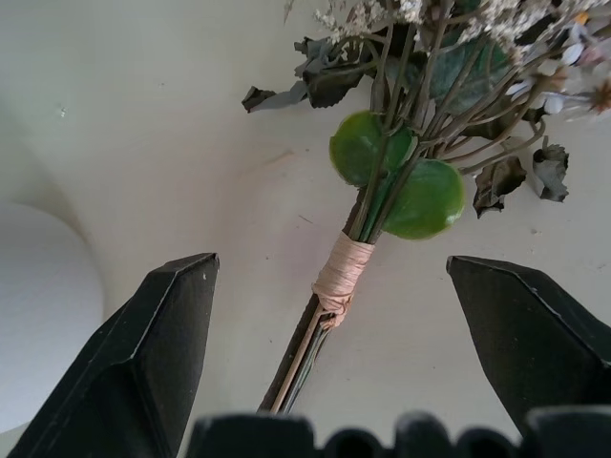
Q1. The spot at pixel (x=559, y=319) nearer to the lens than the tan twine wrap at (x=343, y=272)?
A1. Yes

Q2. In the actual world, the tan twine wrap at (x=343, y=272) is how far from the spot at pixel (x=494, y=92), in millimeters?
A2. ~72 millimeters

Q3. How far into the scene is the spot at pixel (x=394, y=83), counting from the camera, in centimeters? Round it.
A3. ~12 centimeters

